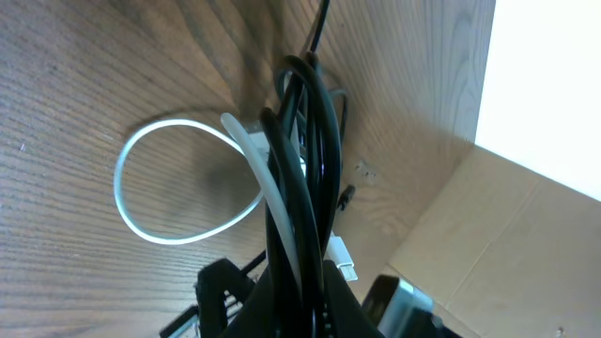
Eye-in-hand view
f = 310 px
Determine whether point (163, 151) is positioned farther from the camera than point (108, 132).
Yes
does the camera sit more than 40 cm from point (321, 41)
No
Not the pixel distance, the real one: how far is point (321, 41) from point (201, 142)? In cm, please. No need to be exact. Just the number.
11
